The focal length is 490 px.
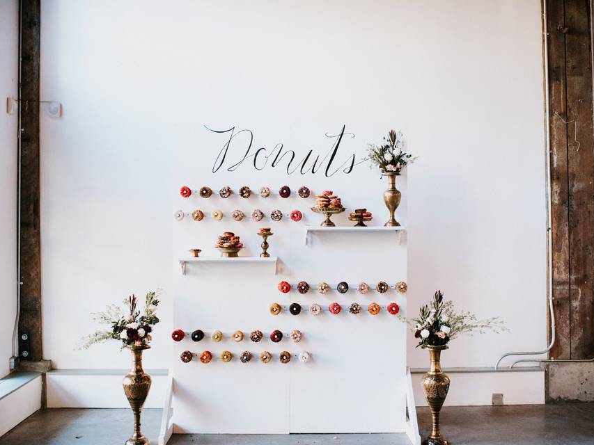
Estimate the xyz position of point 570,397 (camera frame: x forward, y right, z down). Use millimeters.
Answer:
(4309, 2415, 1545)

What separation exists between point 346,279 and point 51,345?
2682 mm

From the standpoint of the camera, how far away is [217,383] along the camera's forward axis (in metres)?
3.71

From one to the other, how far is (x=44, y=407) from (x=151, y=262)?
151 cm

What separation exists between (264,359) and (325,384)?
0.51 metres

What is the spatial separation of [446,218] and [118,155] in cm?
299

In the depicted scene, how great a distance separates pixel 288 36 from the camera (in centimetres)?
440

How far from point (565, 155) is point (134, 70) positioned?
3.94 meters

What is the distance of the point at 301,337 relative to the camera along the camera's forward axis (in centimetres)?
372

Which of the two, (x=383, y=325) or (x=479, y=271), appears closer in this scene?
(x=383, y=325)

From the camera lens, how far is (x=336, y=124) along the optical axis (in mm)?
3787

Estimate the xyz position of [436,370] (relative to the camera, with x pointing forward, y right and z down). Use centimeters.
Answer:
(348, 99, 106)

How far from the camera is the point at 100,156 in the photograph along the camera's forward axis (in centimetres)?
439

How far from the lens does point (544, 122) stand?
14.6 feet

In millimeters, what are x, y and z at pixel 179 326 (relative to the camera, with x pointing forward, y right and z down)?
(3710, -888, 786)

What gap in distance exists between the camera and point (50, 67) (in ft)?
14.4

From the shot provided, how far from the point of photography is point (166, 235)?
4.39m

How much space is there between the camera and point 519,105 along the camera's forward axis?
4441 millimetres

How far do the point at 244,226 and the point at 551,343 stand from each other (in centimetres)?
293

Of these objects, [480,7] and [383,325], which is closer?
[383,325]
